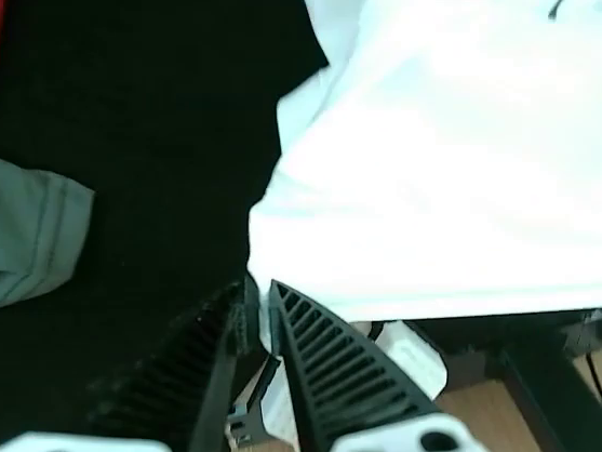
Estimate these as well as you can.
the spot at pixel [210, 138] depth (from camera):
20.0 centimetres.
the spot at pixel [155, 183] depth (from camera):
20.7 centimetres.
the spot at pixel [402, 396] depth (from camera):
9.1 centimetres.
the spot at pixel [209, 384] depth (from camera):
9.7 centimetres.
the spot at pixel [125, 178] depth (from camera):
20.6 centimetres.
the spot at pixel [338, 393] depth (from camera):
9.2 centimetres.
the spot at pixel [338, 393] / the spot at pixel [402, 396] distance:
1.2 centimetres.
